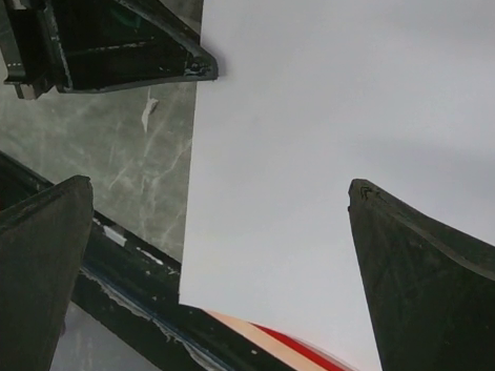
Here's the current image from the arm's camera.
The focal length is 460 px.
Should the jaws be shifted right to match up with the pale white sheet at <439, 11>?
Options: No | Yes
Yes
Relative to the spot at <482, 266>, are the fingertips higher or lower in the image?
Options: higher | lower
higher
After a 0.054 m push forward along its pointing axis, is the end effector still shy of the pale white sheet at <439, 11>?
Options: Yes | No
Yes
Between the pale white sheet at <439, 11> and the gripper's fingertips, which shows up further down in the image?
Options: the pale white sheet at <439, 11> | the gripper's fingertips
the gripper's fingertips
